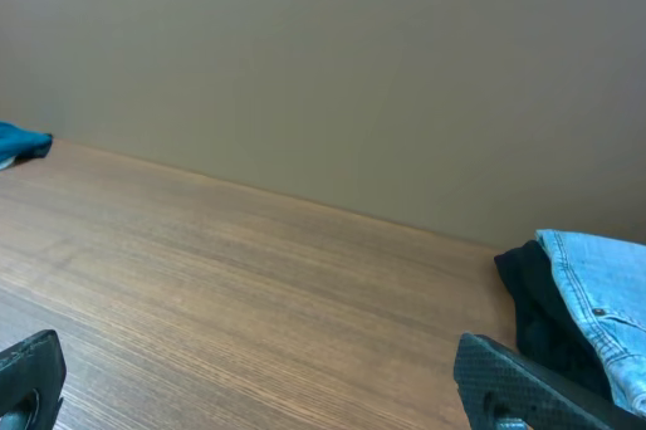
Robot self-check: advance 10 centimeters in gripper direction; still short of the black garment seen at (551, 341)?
yes
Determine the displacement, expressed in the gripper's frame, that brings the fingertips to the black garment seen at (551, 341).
right 25.3 centimeters, down 19.4 centimeters, forward 20.9 centimeters
